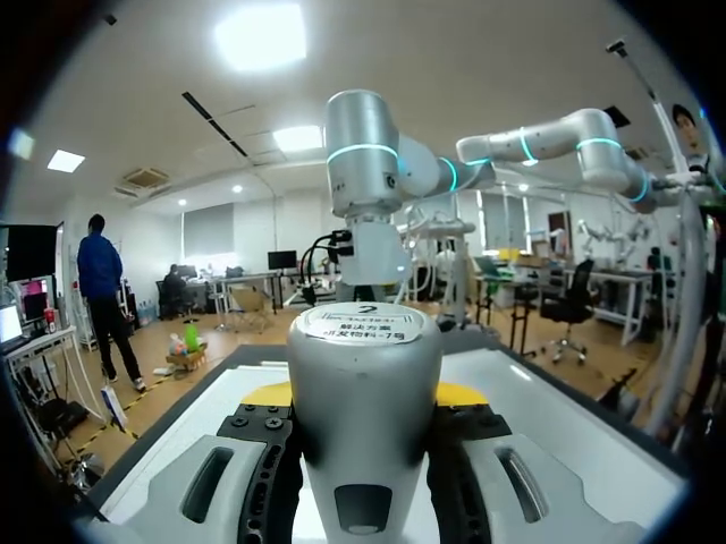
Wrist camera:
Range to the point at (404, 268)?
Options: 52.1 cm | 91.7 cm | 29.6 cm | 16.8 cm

29.6 cm

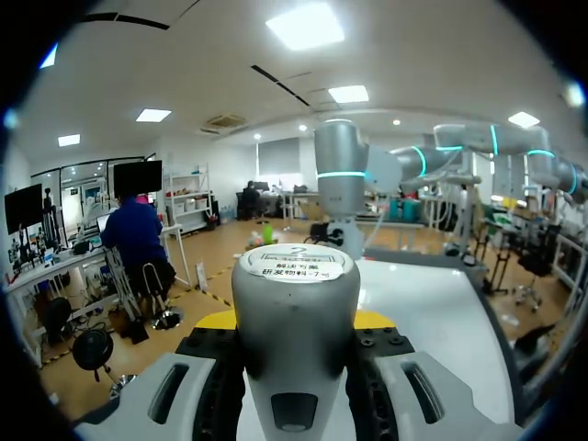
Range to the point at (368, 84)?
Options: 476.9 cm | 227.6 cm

227.6 cm

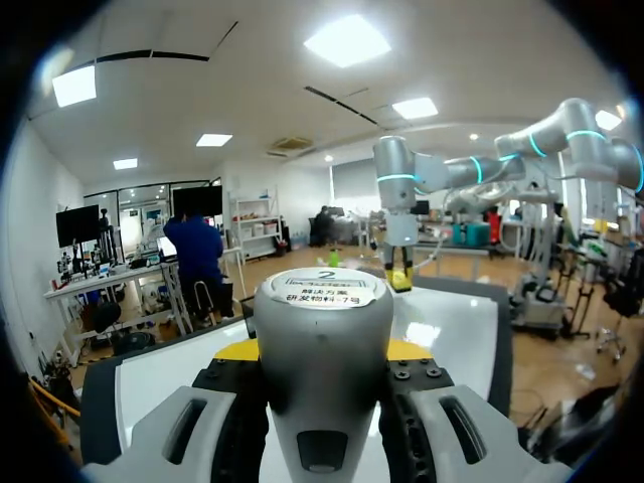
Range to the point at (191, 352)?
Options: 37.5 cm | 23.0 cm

37.5 cm

